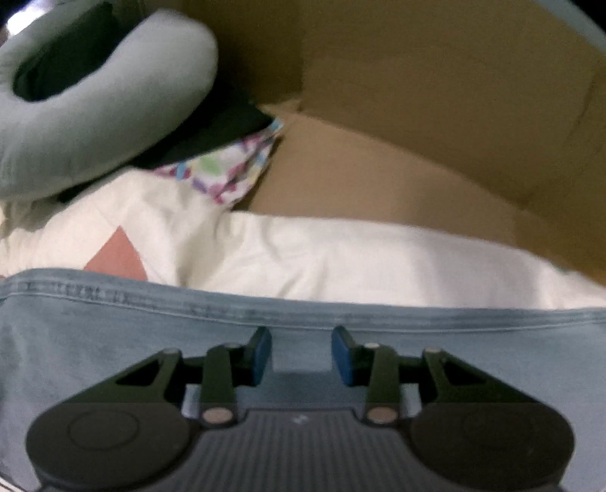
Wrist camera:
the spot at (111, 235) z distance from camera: 15.9 centimeters
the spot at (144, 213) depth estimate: 16.6 centimeters
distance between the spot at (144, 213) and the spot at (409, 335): 18.5 centimeters
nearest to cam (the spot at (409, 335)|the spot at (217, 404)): the spot at (217, 404)
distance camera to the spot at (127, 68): 13.2 centimeters
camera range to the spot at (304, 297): 16.7 centimeters
